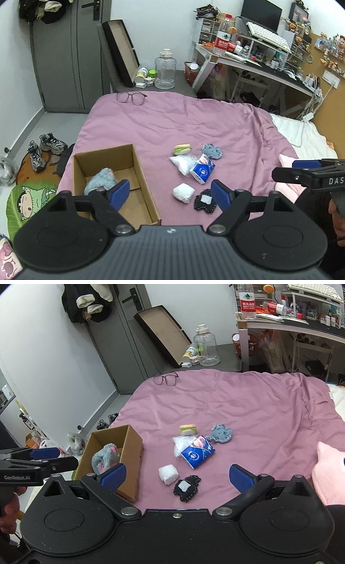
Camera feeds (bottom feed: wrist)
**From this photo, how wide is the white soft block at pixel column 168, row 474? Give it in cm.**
roughly 4.7 cm

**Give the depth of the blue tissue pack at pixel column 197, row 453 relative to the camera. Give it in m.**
roughly 0.391 m

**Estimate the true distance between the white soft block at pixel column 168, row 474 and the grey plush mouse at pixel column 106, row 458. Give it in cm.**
roughly 18.8 cm

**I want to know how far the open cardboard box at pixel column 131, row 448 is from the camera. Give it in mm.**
roughly 421 mm

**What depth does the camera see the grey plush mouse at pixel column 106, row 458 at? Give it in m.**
roughly 0.419 m

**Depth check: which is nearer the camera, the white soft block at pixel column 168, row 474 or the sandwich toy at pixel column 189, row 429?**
the white soft block

